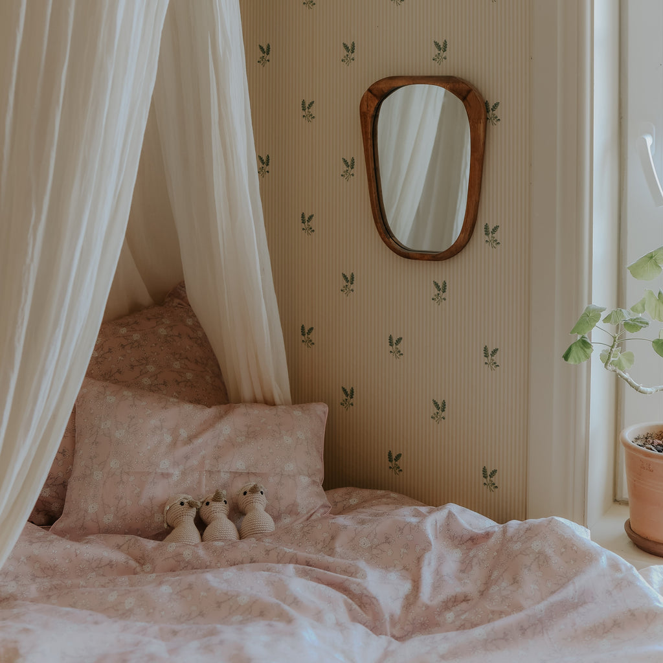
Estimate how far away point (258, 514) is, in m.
1.546
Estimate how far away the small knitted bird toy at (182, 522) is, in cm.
151.0
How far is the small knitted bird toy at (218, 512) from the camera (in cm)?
151.9
